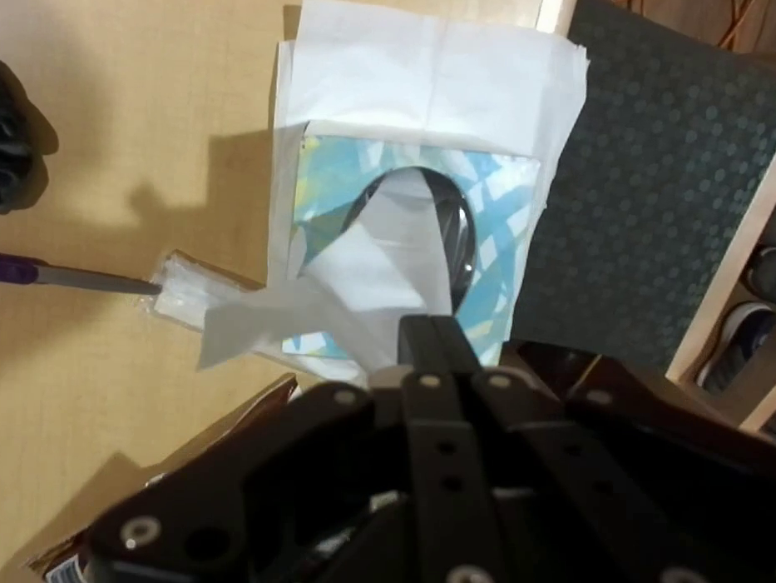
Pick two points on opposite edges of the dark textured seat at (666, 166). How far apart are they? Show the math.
Actual size ~ 38.5 cm
Opposite edges: (617, 358), (699, 42)
Size in pixels = sqrt((699 - 617)**2 + (358 - 42)**2) = 326 px
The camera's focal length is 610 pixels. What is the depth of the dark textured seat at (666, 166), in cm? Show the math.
Distance from the camera = focal length * actual size / size in pixels = 610 * 38.5 / 326 = 72.0 cm
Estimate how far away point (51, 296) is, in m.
0.439
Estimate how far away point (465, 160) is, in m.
0.281
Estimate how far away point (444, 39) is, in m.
0.378
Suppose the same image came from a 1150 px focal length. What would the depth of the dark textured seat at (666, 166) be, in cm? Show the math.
Distance from the camera = focal length * actual size / size in pixels = 1150 * 38.5 / 326 = 135.8 cm
